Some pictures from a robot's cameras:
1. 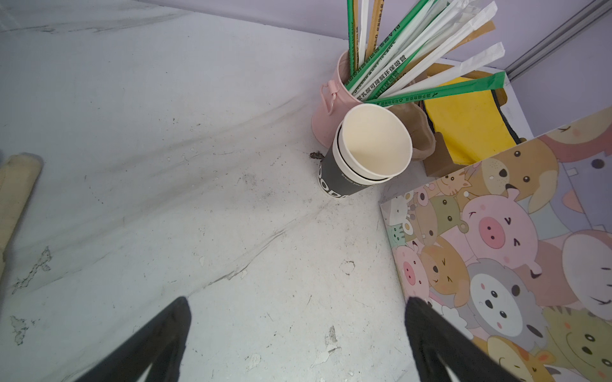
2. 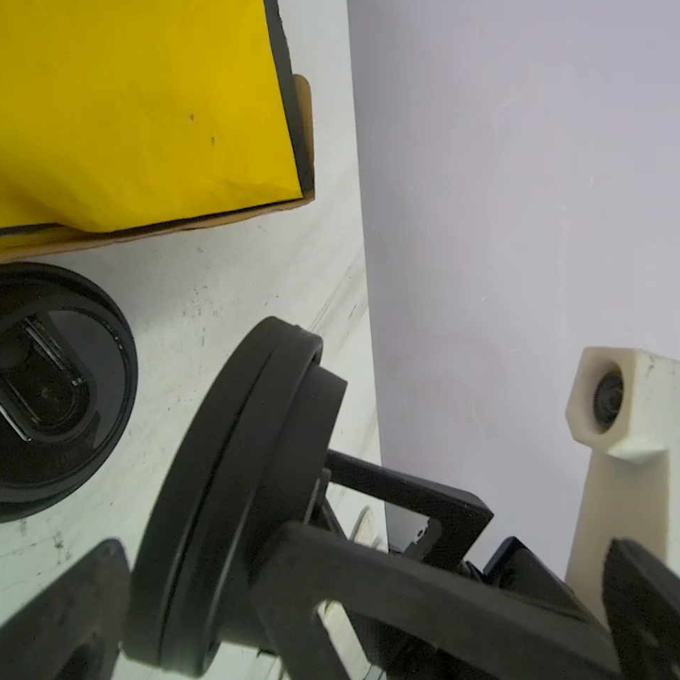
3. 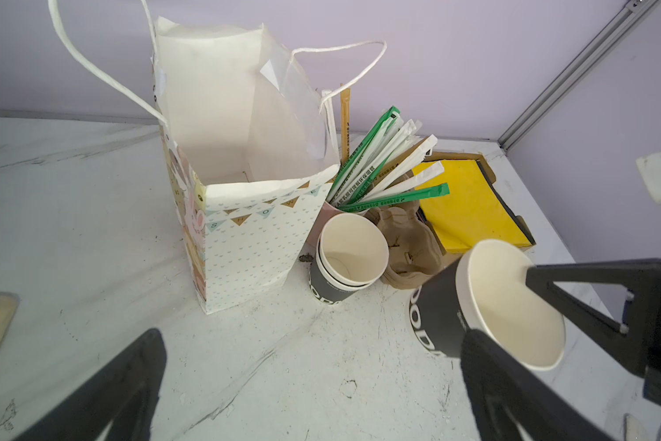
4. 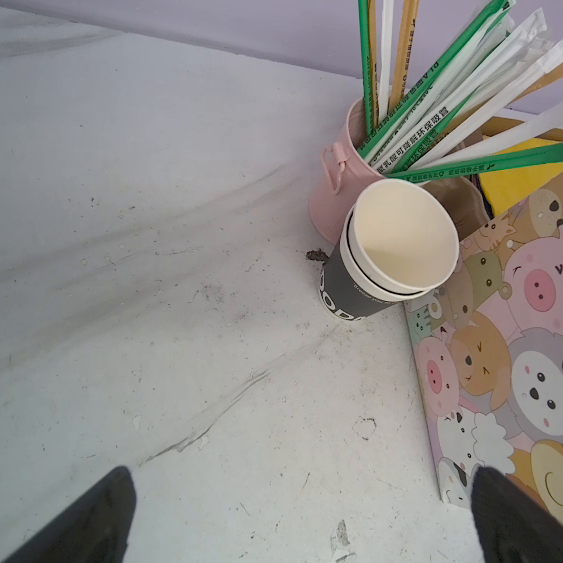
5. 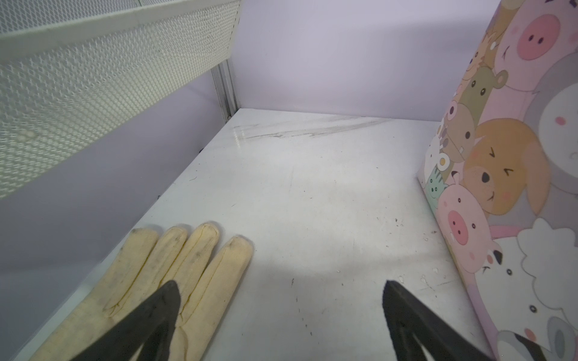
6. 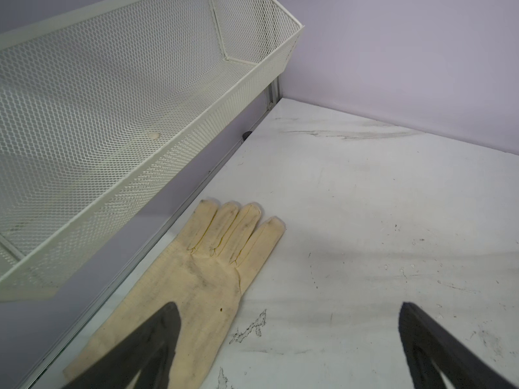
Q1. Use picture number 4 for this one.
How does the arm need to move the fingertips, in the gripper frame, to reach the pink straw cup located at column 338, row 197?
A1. Right by 34 mm, up by 21 mm and forward by 268 mm

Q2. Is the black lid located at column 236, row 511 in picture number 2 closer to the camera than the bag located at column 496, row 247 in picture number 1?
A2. Yes

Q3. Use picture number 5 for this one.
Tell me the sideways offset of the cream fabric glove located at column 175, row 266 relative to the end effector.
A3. Left by 104 mm

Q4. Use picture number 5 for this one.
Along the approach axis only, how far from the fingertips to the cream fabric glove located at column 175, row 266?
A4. Roughly 81 mm

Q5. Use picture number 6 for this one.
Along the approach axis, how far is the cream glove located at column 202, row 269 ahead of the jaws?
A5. Roughly 146 mm

